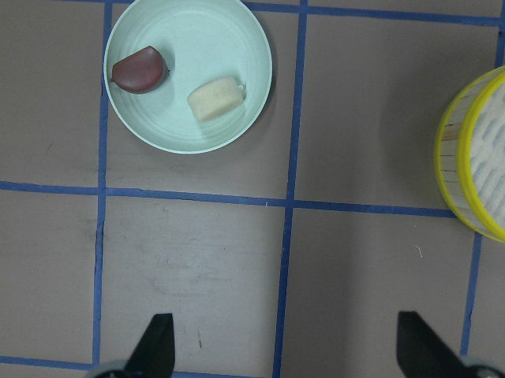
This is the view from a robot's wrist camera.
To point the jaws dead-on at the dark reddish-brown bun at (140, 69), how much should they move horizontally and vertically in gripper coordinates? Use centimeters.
Move the gripper 14.3 cm to the left and 16.8 cm up.
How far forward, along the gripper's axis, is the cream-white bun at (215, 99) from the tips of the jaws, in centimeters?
27.6 cm or so.
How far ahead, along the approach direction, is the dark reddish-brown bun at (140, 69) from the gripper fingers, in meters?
Around 0.275 m forward.
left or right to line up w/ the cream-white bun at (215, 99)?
Left, as far as I can tell.
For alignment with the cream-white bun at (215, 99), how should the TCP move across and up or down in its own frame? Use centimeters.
In the tool frame, pointing the fingers straight at the cream-white bun at (215, 99) calls for a shift of 5.7 cm to the left and 13.4 cm up.
